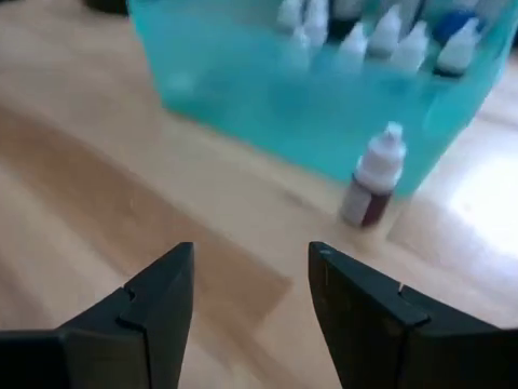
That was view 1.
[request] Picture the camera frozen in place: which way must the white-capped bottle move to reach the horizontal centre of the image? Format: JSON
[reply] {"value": "left"}
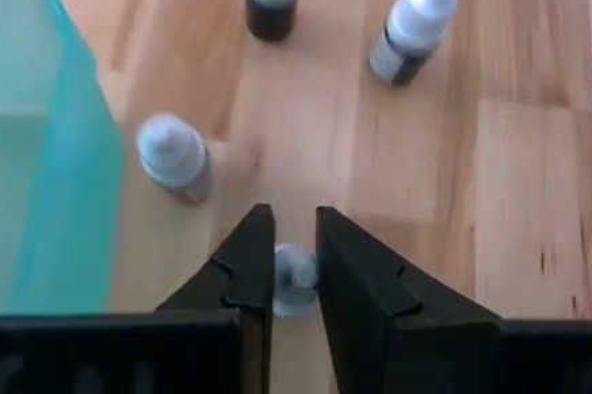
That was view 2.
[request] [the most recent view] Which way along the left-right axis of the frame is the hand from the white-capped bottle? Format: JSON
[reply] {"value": "right"}
